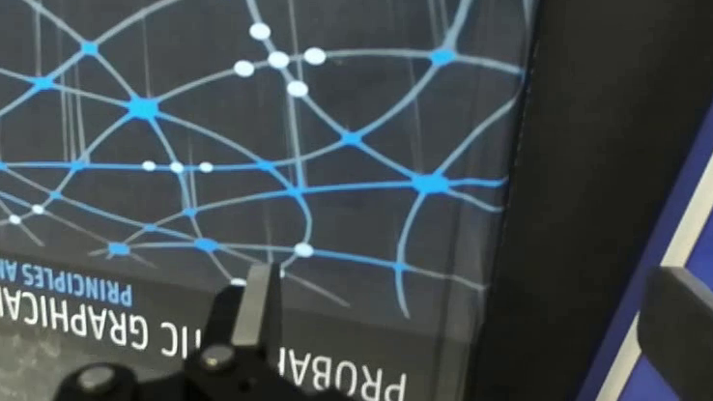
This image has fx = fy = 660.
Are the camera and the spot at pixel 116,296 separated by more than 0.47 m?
no

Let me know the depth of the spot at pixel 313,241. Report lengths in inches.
7 in

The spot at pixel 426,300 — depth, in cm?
17 cm

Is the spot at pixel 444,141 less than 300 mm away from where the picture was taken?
yes

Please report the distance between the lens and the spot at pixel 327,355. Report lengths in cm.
18 cm

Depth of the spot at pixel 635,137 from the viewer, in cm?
19 cm

